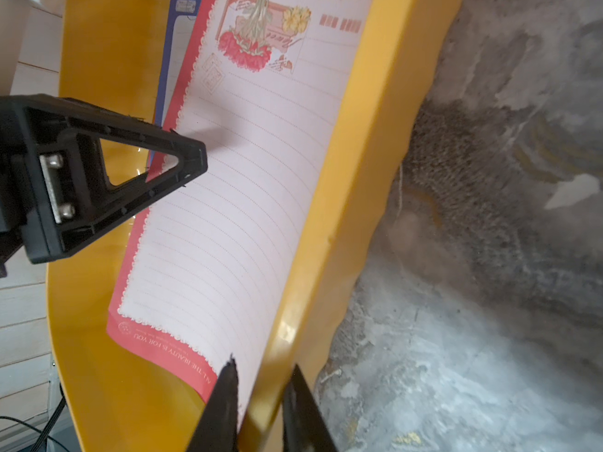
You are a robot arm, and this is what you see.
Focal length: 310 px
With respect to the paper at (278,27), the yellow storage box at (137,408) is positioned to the left in the frame.
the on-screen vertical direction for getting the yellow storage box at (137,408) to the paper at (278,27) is up
